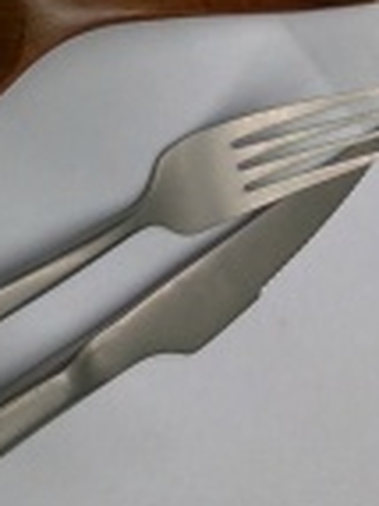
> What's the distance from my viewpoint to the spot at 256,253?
Looks like 202 millimetres.
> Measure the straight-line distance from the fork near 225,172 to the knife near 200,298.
32 millimetres
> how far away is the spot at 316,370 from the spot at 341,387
Around 13 millimetres, point to point.
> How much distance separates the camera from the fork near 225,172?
The depth is 193 millimetres.
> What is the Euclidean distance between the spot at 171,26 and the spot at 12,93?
Around 44 millimetres, point to point.
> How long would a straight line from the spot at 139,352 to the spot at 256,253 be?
It's about 42 millimetres.
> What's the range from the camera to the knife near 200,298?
Maybe 192 millimetres.
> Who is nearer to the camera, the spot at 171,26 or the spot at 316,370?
The spot at 171,26 sits closer.
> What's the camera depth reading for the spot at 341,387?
About 231 millimetres.
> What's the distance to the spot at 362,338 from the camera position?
I'd estimate 235 millimetres.
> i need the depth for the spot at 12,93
Estimated at 159 millimetres.
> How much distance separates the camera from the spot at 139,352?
Roughly 182 millimetres from the viewpoint.
